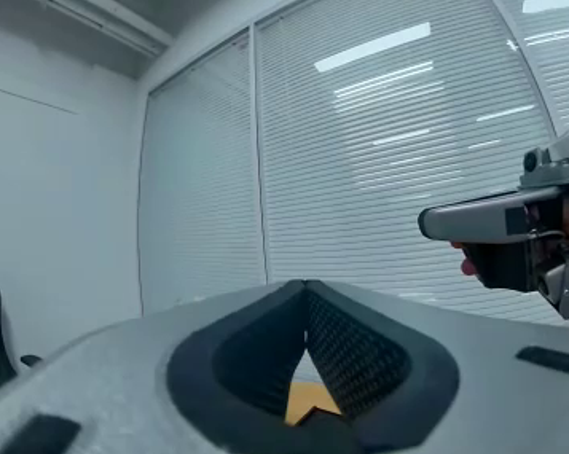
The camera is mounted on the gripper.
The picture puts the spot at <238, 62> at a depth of 110cm.
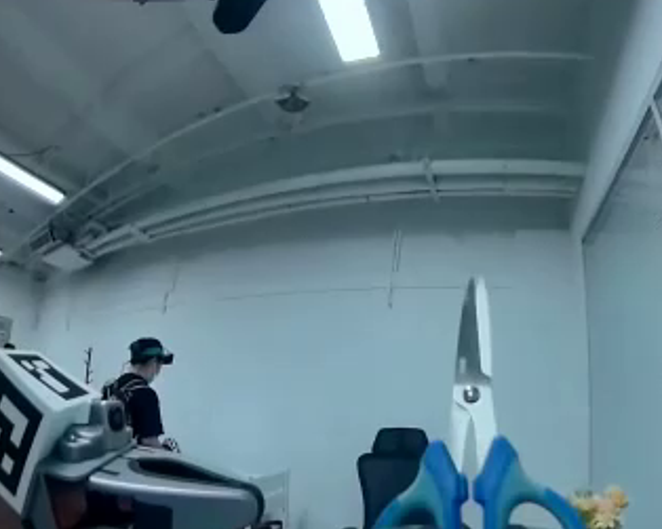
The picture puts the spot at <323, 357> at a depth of 243cm.
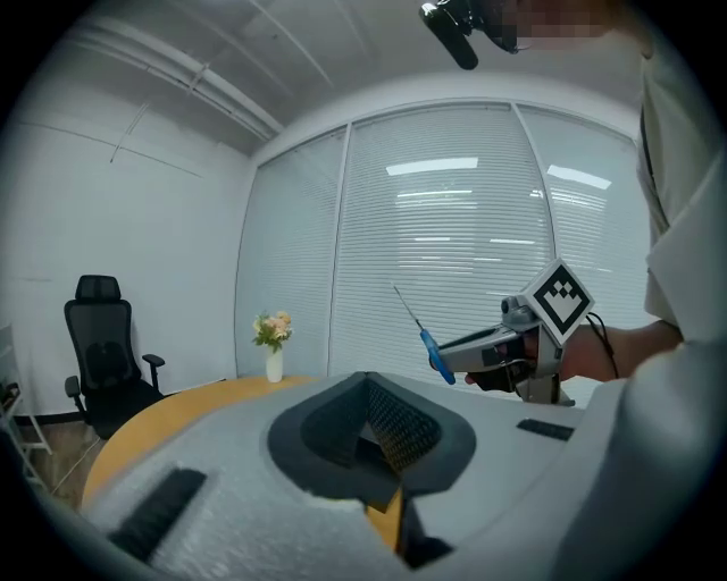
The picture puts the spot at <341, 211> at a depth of 95cm.
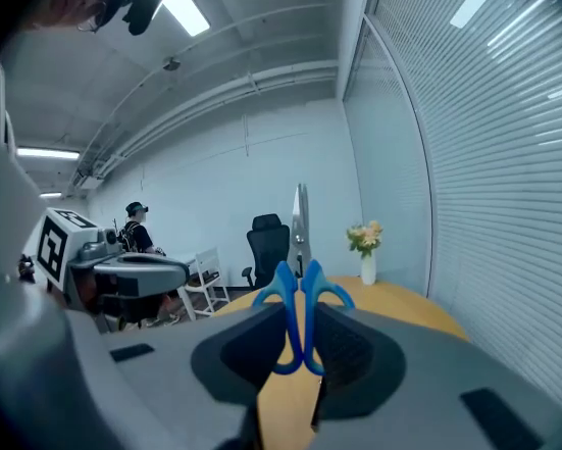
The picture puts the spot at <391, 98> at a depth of 61cm.
